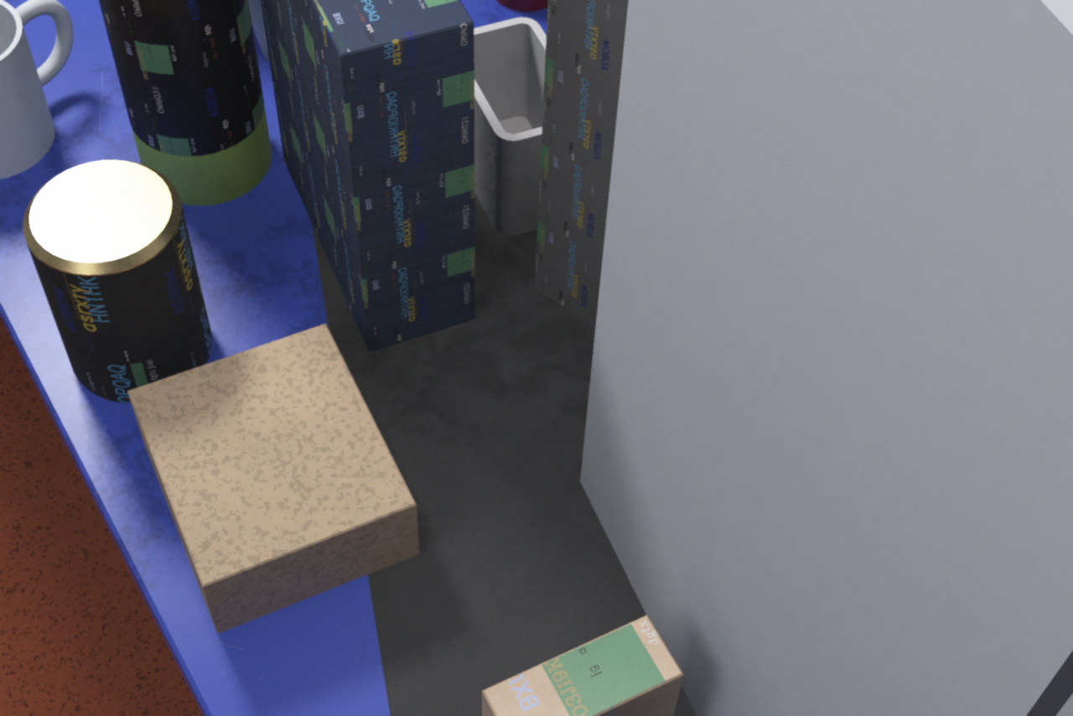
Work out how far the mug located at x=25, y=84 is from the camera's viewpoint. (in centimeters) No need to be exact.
Measured from the camera, the mug located at x=25, y=84 is 83 cm away.
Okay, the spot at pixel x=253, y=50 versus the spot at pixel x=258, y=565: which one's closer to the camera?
Looking at the spot at pixel x=253, y=50 and the spot at pixel x=258, y=565, the camera sits closer to the spot at pixel x=258, y=565.
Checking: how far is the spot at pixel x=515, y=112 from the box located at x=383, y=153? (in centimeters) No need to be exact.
In the real scene, the spot at pixel x=515, y=112 and the box located at x=383, y=153 are separated by 23 cm, point to point.
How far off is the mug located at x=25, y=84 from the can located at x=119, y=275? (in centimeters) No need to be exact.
The can located at x=119, y=275 and the mug located at x=25, y=84 sit about 21 cm from each other.
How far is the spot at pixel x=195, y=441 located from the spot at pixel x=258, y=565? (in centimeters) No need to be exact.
Measured in 3D, the distance from the spot at pixel x=195, y=441 to the spot at pixel x=258, y=565 is 8 cm.
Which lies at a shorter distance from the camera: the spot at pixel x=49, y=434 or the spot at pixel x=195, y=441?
Checking the spot at pixel x=49, y=434 against the spot at pixel x=195, y=441, the one with less depth is the spot at pixel x=195, y=441.
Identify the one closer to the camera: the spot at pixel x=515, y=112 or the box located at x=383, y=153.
Checking the spot at pixel x=515, y=112 against the box located at x=383, y=153, the one with less depth is the box located at x=383, y=153.
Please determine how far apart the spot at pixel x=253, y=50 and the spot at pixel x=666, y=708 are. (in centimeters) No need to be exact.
Going straight from the spot at pixel x=253, y=50 to the spot at pixel x=666, y=708 covers 42 cm.
